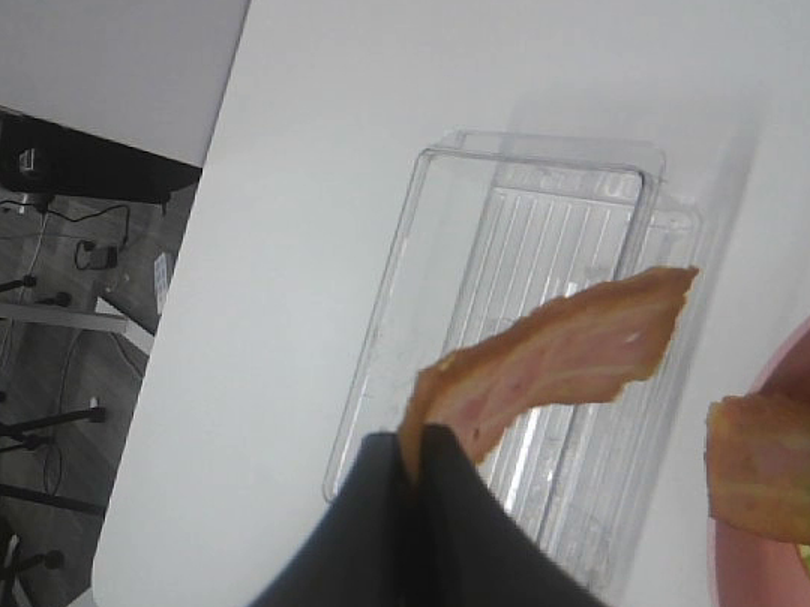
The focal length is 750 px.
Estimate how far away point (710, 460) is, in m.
0.249
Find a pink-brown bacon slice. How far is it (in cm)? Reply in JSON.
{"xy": [789, 462], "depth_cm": 23.4}
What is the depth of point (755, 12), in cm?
31.4
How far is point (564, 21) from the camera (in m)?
0.389
